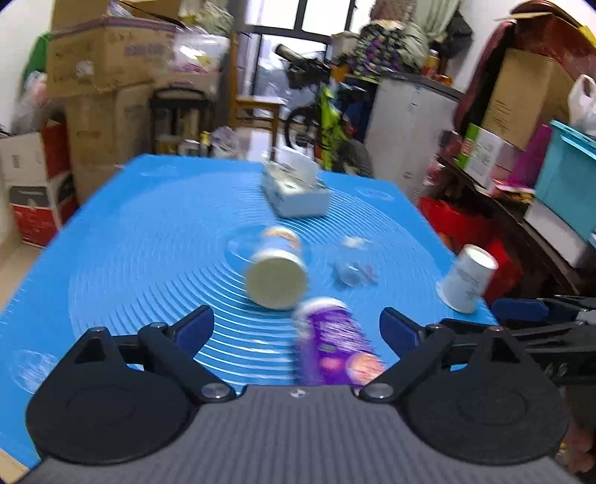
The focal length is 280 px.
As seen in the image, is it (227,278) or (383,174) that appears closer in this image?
(227,278)

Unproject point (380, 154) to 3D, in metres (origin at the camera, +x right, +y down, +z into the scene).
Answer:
(0.499, -0.537, 1.584)

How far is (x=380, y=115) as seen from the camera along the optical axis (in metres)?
1.60

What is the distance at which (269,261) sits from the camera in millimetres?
256

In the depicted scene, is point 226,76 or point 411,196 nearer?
point 411,196

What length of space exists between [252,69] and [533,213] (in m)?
2.77

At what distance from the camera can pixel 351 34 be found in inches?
73.49

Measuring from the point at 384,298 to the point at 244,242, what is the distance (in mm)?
197

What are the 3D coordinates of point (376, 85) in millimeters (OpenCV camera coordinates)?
(537, -1082, 1644)

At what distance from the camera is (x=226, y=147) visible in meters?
1.55

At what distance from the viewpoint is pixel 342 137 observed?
1049 mm

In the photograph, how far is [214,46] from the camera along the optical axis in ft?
2.25

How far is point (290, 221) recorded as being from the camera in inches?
17.05

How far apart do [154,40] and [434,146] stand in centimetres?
133.3

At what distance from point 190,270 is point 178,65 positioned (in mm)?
696

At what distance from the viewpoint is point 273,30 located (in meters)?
2.20

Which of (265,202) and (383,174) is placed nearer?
(265,202)

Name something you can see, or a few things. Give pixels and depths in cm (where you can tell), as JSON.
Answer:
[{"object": "purple cup", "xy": [333, 346]}, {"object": "blue mat", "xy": [149, 231], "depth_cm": 35.1}, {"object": "white paper cup", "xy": [466, 280], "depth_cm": 30.7}, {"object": "blue-patterned cup", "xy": [278, 270], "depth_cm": 26.0}]
